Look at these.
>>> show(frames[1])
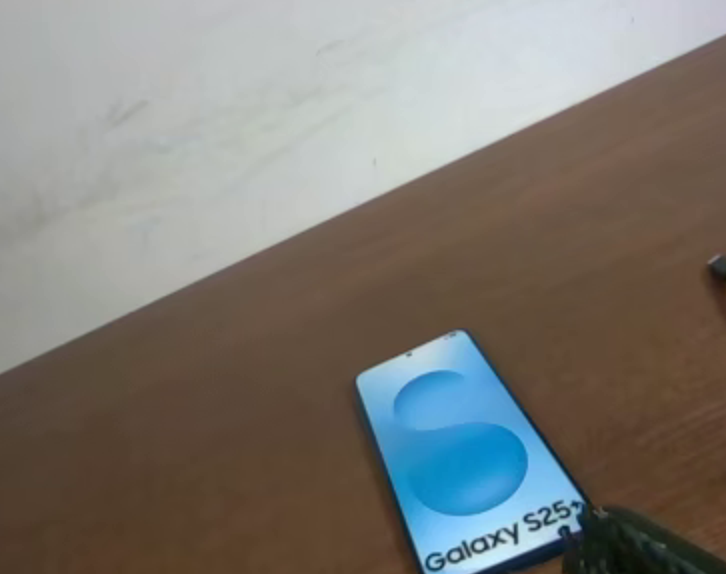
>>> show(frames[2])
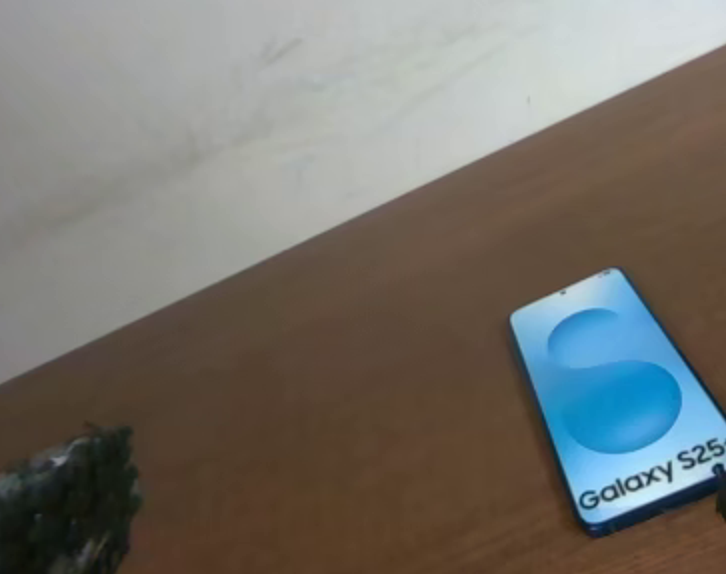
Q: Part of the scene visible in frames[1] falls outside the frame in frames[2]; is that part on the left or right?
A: right
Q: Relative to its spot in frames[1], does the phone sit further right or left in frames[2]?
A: right
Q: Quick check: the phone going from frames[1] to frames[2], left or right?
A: right
